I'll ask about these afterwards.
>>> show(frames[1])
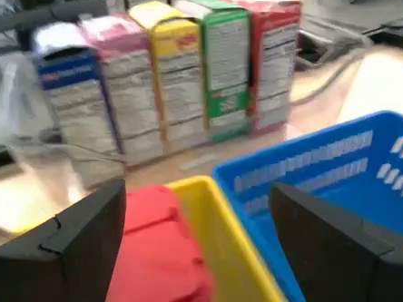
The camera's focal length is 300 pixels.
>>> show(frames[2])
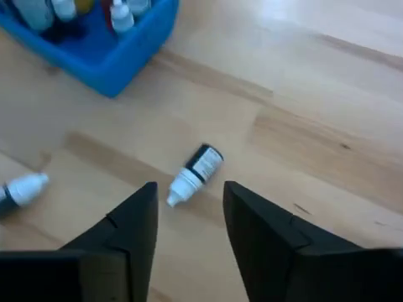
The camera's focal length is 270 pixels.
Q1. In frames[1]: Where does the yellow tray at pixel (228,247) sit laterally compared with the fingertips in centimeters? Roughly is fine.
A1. right by 2 centimetres

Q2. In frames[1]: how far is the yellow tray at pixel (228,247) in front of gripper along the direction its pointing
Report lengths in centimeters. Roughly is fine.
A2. ~3 centimetres

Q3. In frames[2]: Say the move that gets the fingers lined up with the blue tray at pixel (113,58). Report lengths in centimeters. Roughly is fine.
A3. left by 5 centimetres, up by 5 centimetres

